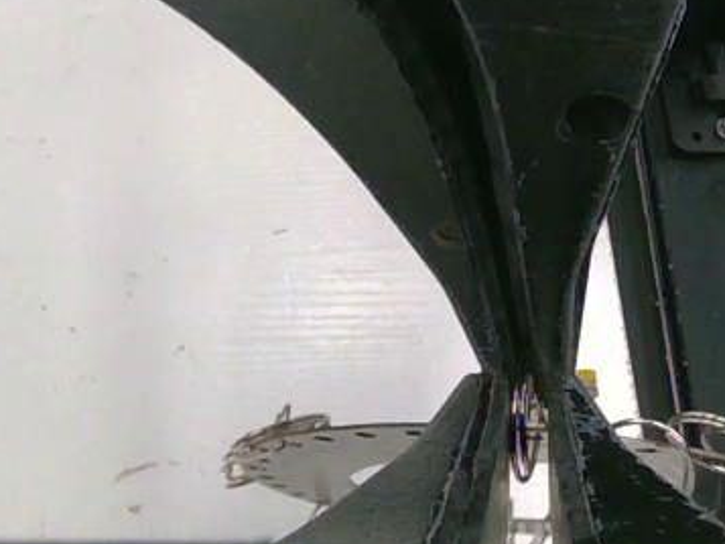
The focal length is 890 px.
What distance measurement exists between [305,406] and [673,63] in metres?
0.282

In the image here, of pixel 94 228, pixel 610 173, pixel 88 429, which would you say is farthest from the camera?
pixel 94 228

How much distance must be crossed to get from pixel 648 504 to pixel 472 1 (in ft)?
0.168

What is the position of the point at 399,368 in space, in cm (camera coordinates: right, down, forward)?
(1.8, 4.6, 42.5)

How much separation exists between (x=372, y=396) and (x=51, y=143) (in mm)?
198

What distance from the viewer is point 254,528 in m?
0.398

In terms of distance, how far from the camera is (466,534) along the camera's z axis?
0.081 m

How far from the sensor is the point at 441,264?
131 millimetres

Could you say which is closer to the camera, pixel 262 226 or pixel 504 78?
pixel 504 78

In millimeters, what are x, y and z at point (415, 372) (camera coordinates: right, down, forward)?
(26, 48, 424)

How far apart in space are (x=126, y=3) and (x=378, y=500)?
0.448 m

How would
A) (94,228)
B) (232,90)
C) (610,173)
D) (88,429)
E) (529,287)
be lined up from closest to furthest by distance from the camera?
(610,173)
(529,287)
(88,429)
(94,228)
(232,90)

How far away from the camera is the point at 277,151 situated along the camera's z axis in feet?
1.521

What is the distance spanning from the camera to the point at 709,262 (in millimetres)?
453

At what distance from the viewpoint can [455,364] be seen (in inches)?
16.75

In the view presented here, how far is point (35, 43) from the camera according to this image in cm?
48.0

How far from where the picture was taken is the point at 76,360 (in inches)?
16.64

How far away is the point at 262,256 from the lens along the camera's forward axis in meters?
0.443

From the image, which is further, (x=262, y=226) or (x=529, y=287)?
(x=262, y=226)

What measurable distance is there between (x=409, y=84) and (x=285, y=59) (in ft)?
0.044

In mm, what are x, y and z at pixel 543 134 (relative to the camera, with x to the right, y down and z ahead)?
(21, -16, 103)

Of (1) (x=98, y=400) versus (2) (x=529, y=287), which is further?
(1) (x=98, y=400)

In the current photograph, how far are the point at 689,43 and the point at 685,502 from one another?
0.464m
